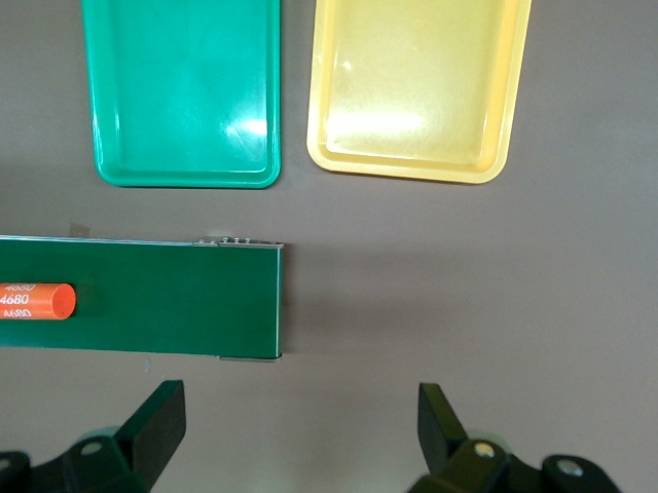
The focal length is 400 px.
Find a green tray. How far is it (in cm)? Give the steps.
Location: (190, 298)
Edges: (139, 351), (141, 243)
Size in the image = sqrt((141 - 139)^2 + (351 - 243)^2) = 108 px
True size ≈ 14.6 cm
Distance from the camera = focal length * true size / size in the image = 400 * 14.6 / 108 = 54.1 cm
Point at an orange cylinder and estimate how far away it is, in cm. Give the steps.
Location: (24, 302)
Edges: (38, 283), (38, 318)
Size in the image = 318 - 283 = 35 px
True size ≈ 4.4 cm
Distance from the camera = focal length * true size / size in the image = 400 * 4.4 / 35 = 50.3 cm
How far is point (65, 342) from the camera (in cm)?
53.0
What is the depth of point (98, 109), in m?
0.530
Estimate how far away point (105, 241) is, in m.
0.510
